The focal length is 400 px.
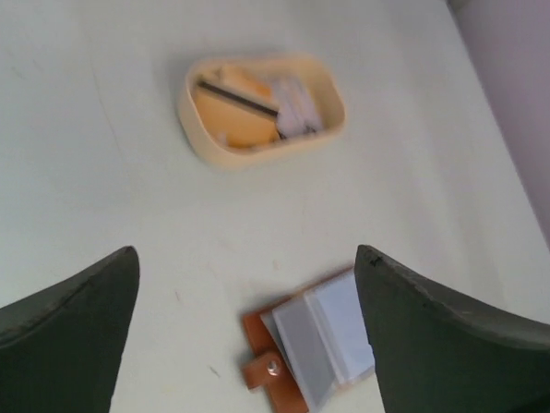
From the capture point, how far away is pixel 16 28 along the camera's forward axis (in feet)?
1.130

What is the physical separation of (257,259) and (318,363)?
0.112 metres

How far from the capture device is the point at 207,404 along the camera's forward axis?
0.322 m

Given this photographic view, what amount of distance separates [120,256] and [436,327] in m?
0.098

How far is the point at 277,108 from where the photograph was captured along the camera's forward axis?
40.8 cm

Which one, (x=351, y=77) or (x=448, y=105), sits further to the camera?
(x=448, y=105)

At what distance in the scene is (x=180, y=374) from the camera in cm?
31.9

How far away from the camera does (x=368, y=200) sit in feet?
1.622

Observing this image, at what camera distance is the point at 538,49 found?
2.331ft

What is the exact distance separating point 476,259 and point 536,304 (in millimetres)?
129

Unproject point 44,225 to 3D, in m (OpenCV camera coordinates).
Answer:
(-0.184, 0.015, 0.304)

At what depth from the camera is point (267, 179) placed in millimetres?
428

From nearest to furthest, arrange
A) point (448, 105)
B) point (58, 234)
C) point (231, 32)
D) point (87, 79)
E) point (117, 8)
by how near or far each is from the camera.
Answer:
point (58, 234)
point (87, 79)
point (117, 8)
point (231, 32)
point (448, 105)

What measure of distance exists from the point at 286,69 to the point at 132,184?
230mm

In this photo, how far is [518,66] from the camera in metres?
0.739

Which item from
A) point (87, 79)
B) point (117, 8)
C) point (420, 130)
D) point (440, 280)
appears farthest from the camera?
point (420, 130)

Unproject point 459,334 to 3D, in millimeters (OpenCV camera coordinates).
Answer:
(37, 26, 81)

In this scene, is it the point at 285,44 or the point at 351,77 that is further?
the point at 351,77

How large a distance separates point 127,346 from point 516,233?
592 mm

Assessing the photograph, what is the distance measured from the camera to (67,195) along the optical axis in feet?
1.051

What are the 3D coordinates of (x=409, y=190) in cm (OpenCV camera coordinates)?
(17.7, -2.1, 53.9)

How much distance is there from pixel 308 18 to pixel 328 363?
0.448 metres

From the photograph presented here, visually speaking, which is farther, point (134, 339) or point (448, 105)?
point (448, 105)
